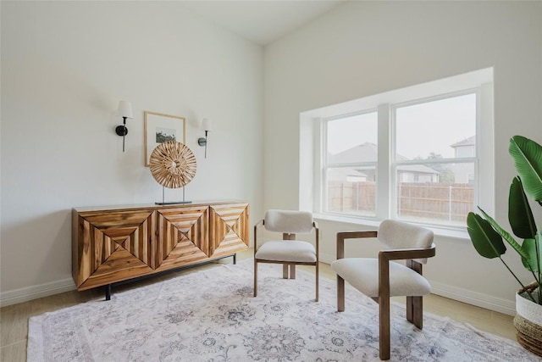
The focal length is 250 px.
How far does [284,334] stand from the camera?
1.78 metres

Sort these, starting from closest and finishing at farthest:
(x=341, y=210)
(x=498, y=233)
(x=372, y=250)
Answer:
(x=498, y=233)
(x=372, y=250)
(x=341, y=210)

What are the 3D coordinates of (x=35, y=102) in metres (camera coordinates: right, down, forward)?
(-2.17, -0.73, 2.31)

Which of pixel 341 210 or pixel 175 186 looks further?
pixel 341 210

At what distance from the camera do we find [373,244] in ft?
9.86

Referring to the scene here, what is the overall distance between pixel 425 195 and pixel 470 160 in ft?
1.84

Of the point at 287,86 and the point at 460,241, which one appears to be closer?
the point at 460,241

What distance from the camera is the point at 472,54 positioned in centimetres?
226

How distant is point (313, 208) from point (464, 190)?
1.95 metres

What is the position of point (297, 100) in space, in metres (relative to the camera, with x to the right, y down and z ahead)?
(0.40, -1.21, 3.75)

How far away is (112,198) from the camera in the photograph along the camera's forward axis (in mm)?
2730

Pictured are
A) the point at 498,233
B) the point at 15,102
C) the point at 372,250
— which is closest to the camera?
the point at 498,233

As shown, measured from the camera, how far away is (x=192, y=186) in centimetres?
336

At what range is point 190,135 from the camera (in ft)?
11.0

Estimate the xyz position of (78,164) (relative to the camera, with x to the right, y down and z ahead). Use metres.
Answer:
(-1.95, -0.17, 2.53)

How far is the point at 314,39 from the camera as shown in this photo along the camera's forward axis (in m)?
3.53

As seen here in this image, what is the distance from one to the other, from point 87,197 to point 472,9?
4097 mm

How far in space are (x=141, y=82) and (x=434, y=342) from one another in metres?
3.67

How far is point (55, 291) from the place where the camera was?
2.41 m

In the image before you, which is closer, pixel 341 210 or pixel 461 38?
pixel 461 38

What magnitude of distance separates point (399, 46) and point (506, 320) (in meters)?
2.72

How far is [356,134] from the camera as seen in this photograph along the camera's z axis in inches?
140

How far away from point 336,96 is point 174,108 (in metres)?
2.11
